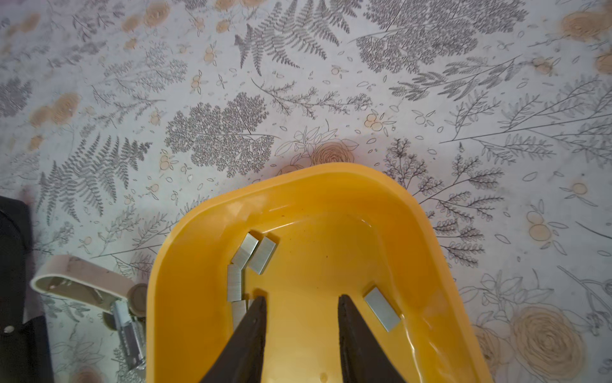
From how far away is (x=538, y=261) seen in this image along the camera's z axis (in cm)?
14.7

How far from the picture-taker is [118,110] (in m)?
0.27

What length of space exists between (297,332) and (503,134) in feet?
0.72

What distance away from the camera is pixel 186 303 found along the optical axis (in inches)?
5.75

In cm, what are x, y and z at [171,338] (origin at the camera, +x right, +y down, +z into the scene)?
(-8.0, 8.7, 13.0)

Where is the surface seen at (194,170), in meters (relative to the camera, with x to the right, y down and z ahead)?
(-0.112, -0.014, 0.223)

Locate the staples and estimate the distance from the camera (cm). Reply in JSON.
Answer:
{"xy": [262, 256], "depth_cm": 17.6}

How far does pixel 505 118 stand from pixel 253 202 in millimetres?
213

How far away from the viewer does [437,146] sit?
0.595 feet

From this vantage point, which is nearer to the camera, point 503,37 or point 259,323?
point 259,323

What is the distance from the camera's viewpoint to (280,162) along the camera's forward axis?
0.21 metres

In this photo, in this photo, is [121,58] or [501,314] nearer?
[501,314]

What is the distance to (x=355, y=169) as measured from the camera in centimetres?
12.1

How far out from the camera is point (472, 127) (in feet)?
0.59

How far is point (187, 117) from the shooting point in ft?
0.80

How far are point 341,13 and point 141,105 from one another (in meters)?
0.26

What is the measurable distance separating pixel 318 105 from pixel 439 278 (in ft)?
0.56
